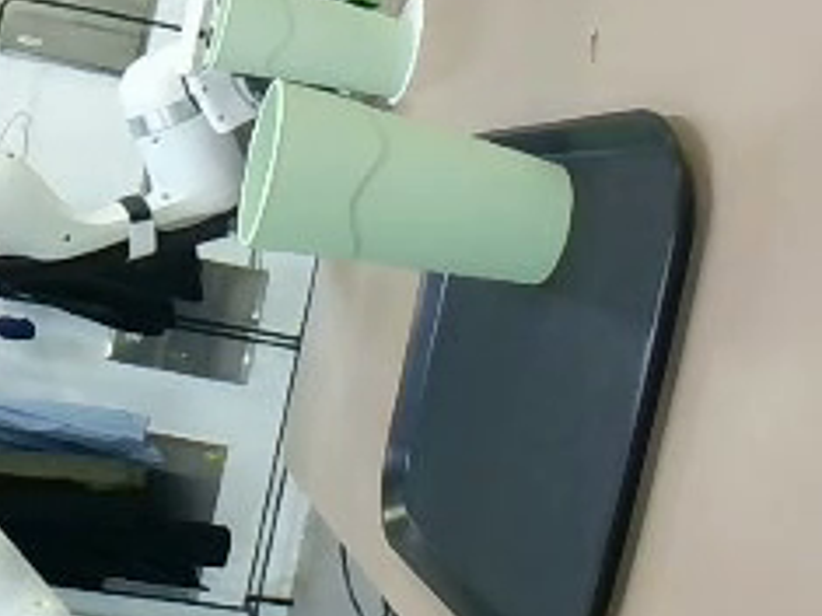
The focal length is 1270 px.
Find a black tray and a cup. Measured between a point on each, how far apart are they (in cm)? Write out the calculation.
Black tray: pixel (529, 379), depth ≈ 64.6 cm
Cup: pixel (351, 180), depth ≈ 59.6 cm
Offset across the image ≈ 13.2 cm
Depth offset = 64.6 - 59.6 = 5.0 cm
Straight-line distance = √(offset across the image² + depth offset²) = √(13.2² + 5.0²) = 14.1 cm
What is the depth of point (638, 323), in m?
0.528
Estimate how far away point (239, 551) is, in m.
4.485
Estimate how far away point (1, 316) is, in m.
4.222
